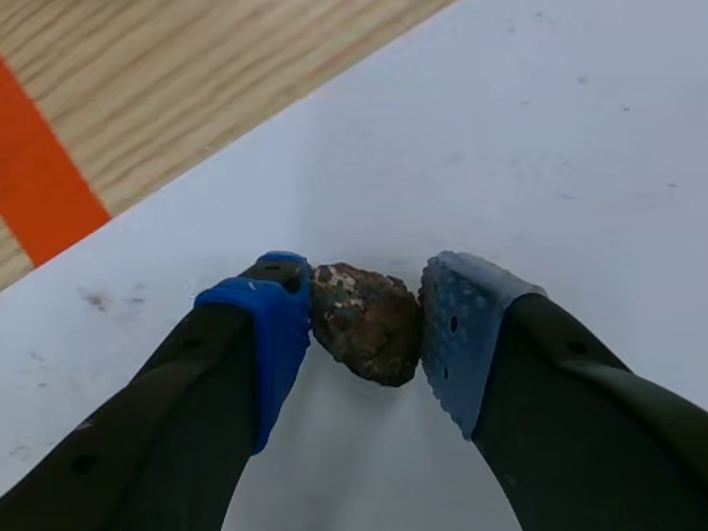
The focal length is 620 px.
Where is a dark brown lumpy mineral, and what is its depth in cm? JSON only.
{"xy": [365, 314], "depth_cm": 12.8}
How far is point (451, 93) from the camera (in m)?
0.113
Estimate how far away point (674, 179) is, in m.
0.113
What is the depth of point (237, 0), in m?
0.113
